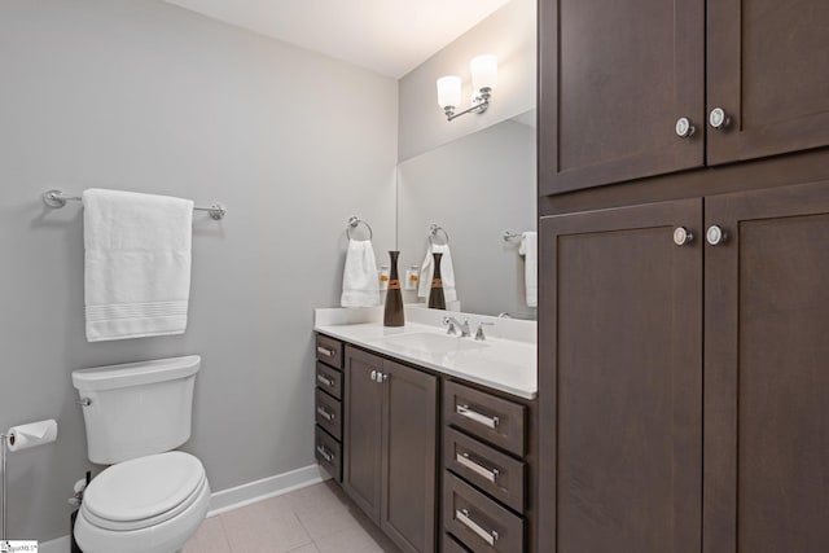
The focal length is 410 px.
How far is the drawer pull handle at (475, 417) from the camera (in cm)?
121.7
